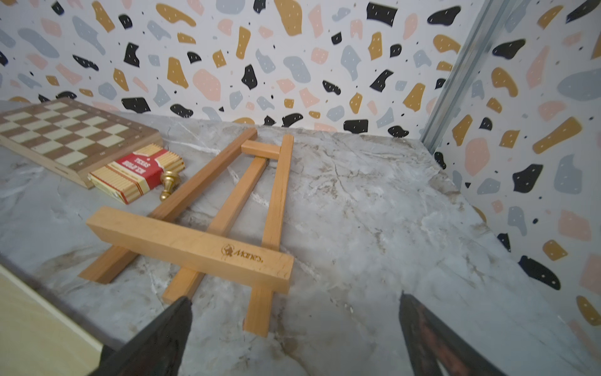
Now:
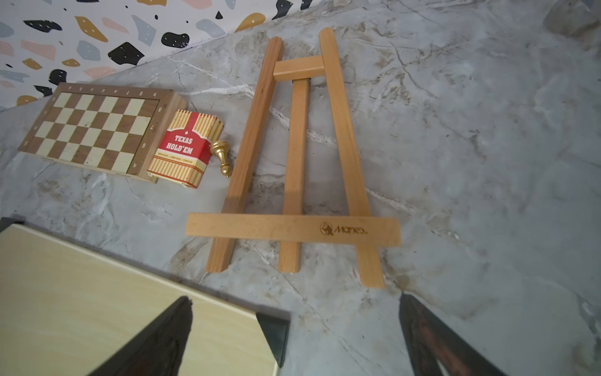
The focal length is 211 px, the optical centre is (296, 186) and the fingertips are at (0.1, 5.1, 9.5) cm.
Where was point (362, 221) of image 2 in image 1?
[262, 251]
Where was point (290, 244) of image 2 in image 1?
[189, 271]
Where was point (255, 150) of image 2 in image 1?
[199, 189]
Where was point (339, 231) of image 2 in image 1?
[238, 254]
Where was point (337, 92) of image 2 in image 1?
[282, 169]
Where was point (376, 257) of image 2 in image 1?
[267, 301]
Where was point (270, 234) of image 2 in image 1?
[171, 242]
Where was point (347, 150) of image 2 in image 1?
[275, 207]
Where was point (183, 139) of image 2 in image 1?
[142, 162]
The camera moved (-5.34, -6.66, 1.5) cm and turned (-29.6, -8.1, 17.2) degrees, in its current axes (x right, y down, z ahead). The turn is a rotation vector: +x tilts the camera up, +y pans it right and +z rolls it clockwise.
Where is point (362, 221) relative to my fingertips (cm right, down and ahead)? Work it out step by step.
Match in image 1: (262, 251)
Lens distortion: small
Corrected for the turn = (262, 251) rotated by (29.6, 8.1, -17.2) degrees = (297, 143)
Parallax in y = 143 - 221 = -78 px
Pixels from centre = 143 - 186 = -43 px
Depth = (focal length * move down - pixels from centre * move ahead) / parallax = (211 * (-6.66) - (-43) * 1.5) / (-78) = (-1405.26 - (-64.5)) / (-78) = -1340.76 / (-78) = 17.2 cm
Right of the camera: about 5.4 cm
Down from the camera: about 2.6 cm
Offset = (right, down, depth) - fingertips = (5.4, 2.6, 17.2) - (0.1, 5.1, 9.5) = (5.3, -2.5, 7.7) cm
Between the fingers? no
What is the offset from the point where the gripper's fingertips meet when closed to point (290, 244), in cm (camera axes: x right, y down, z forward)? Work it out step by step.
Match in image 1: (189, 271)
Lens distortion: small
Corrected for the turn = (189, 271) rotated by (29.6, 8.1, -17.2) degrees = (242, 177)
Parallax in y = 177 - 244 = -67 px
Pixels from centre = 177 - 186 = -9 px
Depth = (focal length * move down - pixels from centre * move ahead) / parallax = (211 * (-6.66) - (-9) * 1.5) / (-67) = (-1405.26 - (-13.5)) / (-67) = -1391.76 / (-67) = 20.8 cm
Right of the camera: about -0.5 cm
Down from the camera: about 5.3 cm
Offset = (right, down, depth) - fingertips = (-0.5, 5.3, 20.8) - (0.1, 5.1, 9.5) = (-0.6, 0.2, 11.3) cm
Between the fingers? no
